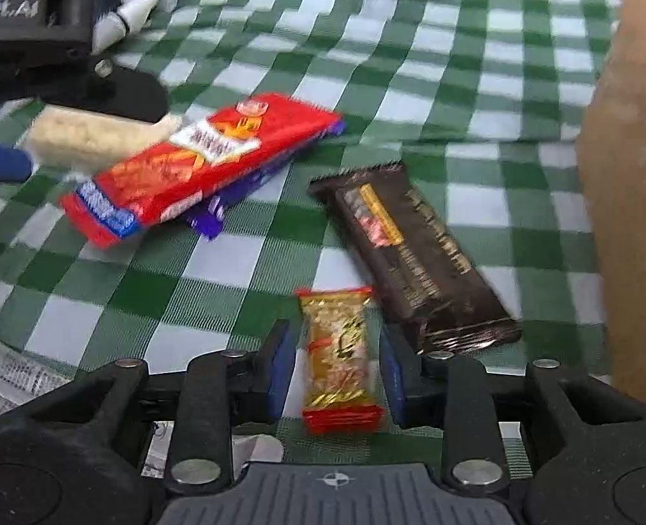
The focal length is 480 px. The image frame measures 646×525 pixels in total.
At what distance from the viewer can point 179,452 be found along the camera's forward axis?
2.55 inches

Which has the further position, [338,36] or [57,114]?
[338,36]

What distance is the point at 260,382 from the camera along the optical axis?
9.5cm

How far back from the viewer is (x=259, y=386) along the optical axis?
0.094 meters

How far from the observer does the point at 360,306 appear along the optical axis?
7.55 inches

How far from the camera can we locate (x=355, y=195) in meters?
0.237

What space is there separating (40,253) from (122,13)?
219mm

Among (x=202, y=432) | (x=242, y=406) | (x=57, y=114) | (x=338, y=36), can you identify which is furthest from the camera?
(x=338, y=36)

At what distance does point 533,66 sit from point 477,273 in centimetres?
23.4

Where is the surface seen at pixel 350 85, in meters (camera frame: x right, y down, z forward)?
(0.019, -0.123, 0.319)

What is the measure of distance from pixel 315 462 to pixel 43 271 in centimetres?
16.5

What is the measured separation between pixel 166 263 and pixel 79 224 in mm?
47

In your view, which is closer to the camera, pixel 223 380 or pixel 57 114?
pixel 223 380

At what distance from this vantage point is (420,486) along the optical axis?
0.058 meters

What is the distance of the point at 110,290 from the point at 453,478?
19.3cm

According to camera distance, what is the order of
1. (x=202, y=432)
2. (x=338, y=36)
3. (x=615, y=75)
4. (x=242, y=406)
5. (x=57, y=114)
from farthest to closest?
(x=338, y=36)
(x=57, y=114)
(x=615, y=75)
(x=242, y=406)
(x=202, y=432)

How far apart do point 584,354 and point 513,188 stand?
109 mm

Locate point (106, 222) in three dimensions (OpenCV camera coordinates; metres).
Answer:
(-0.097, -0.016, 0.199)

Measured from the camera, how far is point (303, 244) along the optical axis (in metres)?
0.232

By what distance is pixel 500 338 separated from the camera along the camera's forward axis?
18.8 cm

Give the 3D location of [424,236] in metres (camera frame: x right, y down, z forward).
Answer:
(0.046, -0.012, 0.216)

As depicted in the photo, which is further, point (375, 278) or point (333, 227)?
point (333, 227)

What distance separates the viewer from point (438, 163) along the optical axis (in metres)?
0.271
